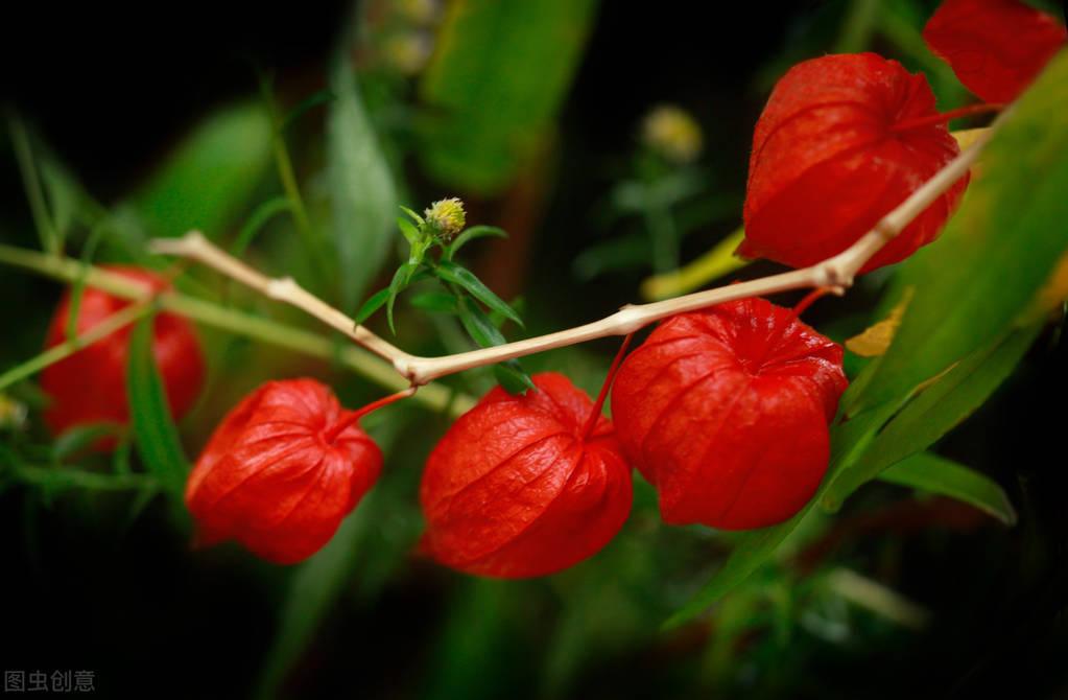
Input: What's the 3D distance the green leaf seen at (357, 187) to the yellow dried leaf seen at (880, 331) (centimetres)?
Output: approx 13.4 cm
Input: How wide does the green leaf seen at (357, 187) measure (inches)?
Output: It measures about 0.6 in.
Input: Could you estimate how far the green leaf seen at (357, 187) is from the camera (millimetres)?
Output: 272 mm.
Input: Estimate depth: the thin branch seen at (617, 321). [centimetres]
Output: Somewhere near 19.3 cm.
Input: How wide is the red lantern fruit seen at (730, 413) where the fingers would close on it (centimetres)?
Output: Somewhere near 4.2 cm.
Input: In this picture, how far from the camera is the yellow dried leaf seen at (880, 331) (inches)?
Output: 8.0 in from the camera.
